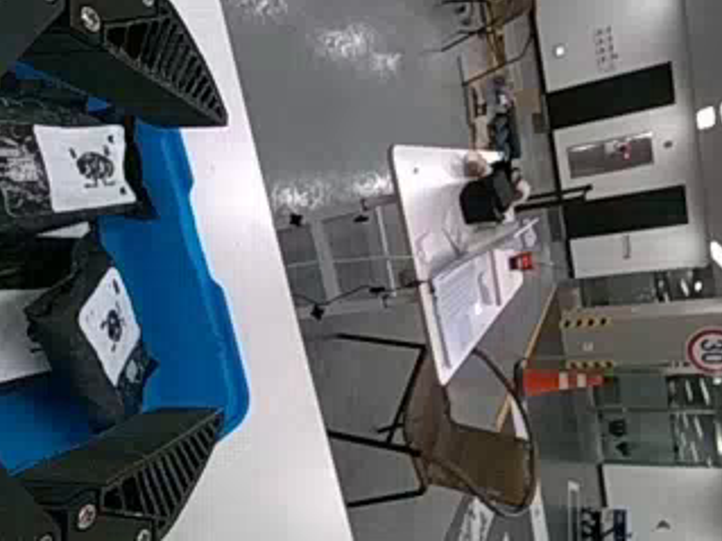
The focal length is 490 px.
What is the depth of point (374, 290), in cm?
132.8
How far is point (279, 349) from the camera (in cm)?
58.5
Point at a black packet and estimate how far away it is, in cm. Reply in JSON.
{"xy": [82, 324], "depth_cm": 30.7}
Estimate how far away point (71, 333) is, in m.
0.298
